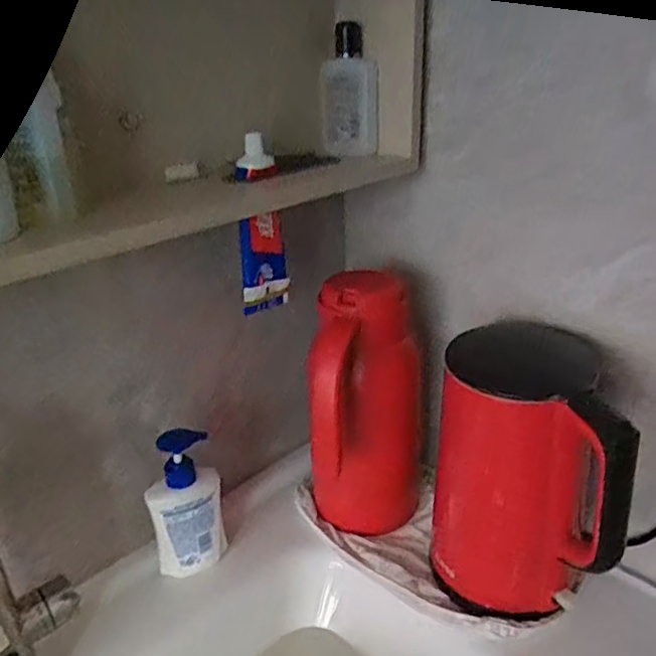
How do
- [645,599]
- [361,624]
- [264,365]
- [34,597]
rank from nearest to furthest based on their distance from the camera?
[34,597], [645,599], [361,624], [264,365]

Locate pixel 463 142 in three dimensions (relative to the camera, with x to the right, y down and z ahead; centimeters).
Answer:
(13.0, -17.8, 59.5)

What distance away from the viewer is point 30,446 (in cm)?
61.8

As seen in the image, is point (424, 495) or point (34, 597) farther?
point (424, 495)

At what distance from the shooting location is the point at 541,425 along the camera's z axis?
1.700 feet

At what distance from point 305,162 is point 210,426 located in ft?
1.09

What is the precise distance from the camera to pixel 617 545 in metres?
0.51

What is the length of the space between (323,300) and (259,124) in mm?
288

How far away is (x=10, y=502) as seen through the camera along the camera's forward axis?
0.61 m

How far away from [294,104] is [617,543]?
0.57 metres

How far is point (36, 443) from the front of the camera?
623 mm

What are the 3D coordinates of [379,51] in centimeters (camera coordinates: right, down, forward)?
(6.3, -33.6, 75.3)

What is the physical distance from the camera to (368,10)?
73.9 cm

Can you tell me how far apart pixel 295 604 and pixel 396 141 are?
561 mm

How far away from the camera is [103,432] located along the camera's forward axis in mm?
665

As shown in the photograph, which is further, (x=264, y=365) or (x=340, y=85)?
(x=264, y=365)

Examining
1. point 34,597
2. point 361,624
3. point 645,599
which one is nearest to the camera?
point 34,597

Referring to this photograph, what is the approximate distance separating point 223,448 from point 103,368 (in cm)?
18.2

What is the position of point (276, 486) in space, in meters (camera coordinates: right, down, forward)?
(-0.065, 0.199, 0.777)

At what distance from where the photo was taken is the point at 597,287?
0.57m

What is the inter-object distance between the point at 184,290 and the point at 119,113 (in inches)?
7.53

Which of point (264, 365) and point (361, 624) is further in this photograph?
point (264, 365)

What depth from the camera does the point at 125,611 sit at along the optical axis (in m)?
0.66
